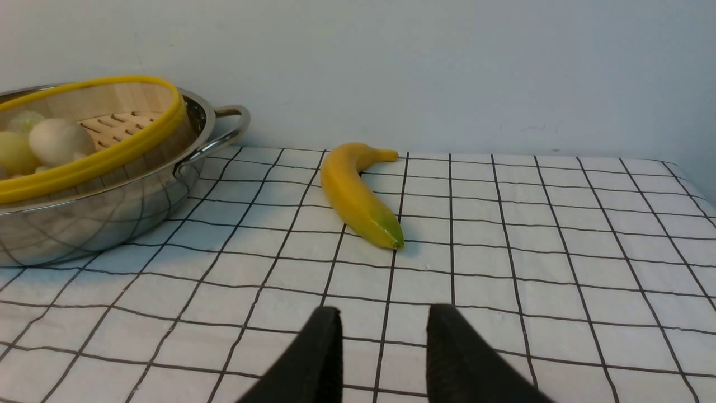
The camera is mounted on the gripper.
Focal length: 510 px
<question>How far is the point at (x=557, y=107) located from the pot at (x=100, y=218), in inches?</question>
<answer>18.1 inches</answer>
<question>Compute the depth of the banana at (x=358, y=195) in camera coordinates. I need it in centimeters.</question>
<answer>45.1 centimeters</answer>
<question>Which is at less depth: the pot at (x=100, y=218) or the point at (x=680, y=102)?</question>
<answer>The pot at (x=100, y=218)</answer>
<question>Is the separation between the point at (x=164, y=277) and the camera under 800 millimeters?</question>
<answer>Yes</answer>
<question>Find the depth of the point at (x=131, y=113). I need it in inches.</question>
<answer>21.6 inches</answer>
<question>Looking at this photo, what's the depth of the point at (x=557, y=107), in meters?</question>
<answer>0.555 meters</answer>
